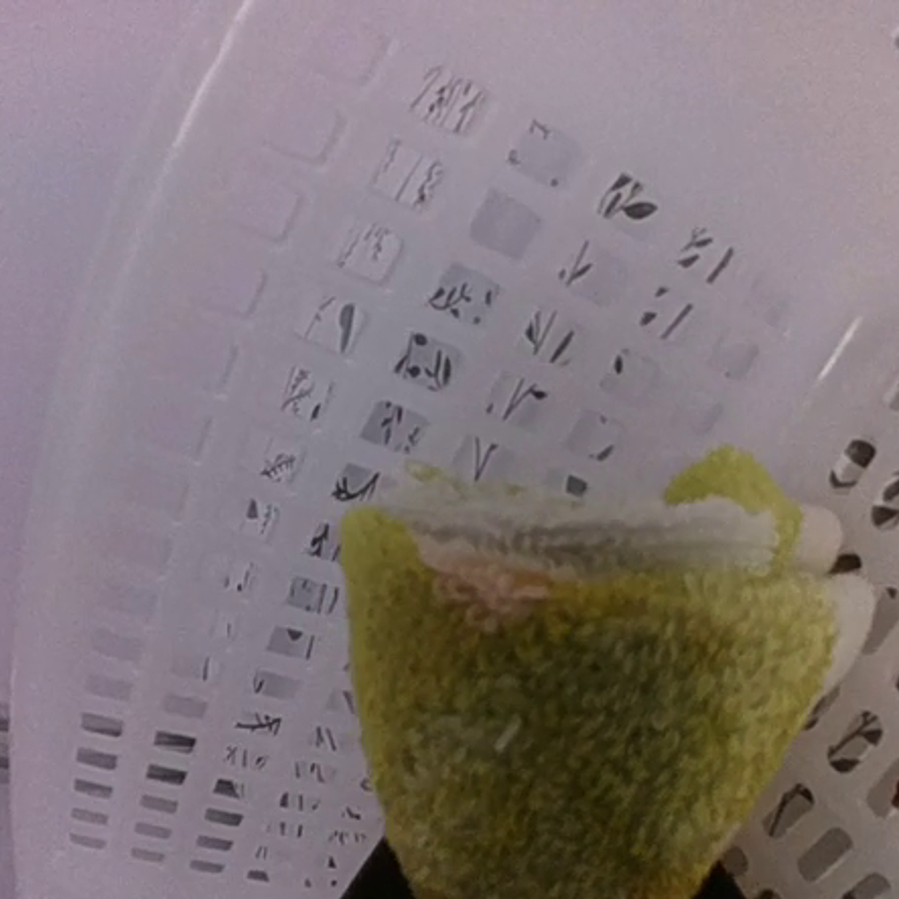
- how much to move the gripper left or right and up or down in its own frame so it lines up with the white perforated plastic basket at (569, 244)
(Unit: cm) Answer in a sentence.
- It's 0.3 centimetres to the right and 7.7 centimetres up.
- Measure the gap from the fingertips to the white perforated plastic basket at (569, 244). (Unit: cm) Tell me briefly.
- About 8.2 centimetres.
